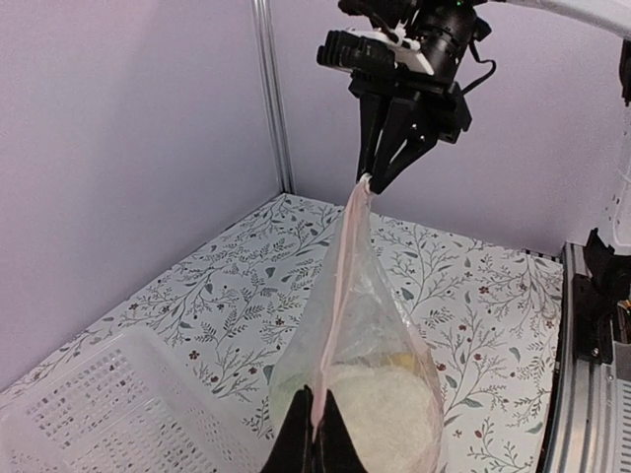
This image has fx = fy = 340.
For the spot at 227,125 and the spot at 522,318, whose distance to the camera is larger?

the spot at 227,125

For the spot at 502,412 and the spot at 344,163, whose distance to the camera is larger?

the spot at 344,163

For the spot at 65,35 and the spot at 40,318, whose distance to the camera is larger?

the spot at 40,318

